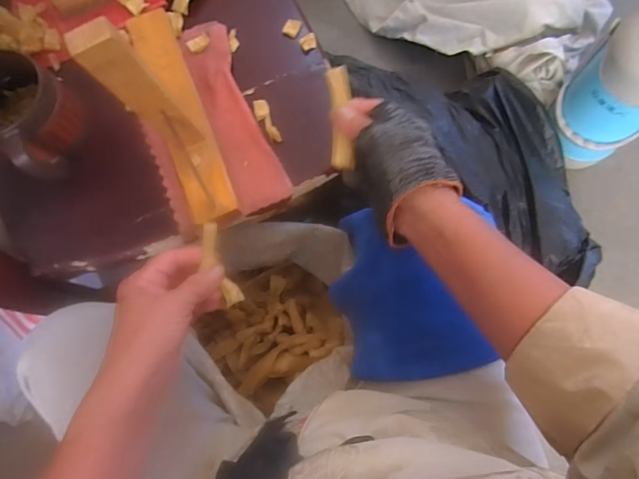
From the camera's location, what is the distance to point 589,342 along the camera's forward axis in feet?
0.83

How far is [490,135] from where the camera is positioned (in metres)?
0.70

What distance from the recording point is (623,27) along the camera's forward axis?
1.943 feet

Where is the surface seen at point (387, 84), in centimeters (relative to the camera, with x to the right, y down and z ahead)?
(11.2, -25.4, 65.9)

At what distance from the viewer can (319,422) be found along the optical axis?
311mm

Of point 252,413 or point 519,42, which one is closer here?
point 252,413

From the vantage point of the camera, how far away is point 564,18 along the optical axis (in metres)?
0.77

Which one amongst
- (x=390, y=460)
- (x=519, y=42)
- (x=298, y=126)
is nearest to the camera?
(x=390, y=460)

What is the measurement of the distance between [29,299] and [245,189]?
283 mm

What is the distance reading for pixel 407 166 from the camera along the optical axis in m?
0.30

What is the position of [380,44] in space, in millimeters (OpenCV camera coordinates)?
(147, -466, 965)

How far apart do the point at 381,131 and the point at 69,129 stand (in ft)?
1.09

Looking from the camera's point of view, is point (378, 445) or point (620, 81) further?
point (620, 81)

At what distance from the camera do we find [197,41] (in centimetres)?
47.7

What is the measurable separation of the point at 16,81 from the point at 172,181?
0.20m

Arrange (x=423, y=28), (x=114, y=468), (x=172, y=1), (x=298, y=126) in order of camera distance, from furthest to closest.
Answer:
(x=423, y=28) > (x=172, y=1) > (x=298, y=126) > (x=114, y=468)

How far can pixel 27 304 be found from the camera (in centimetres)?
48.1

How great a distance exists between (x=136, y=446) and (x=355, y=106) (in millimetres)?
310

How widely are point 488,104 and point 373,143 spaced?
1.738ft

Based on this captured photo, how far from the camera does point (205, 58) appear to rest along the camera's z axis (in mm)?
475

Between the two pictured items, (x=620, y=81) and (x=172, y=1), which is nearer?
(x=172, y=1)

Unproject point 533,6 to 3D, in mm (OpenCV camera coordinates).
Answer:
(408, -444, 756)

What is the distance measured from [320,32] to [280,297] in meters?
0.68
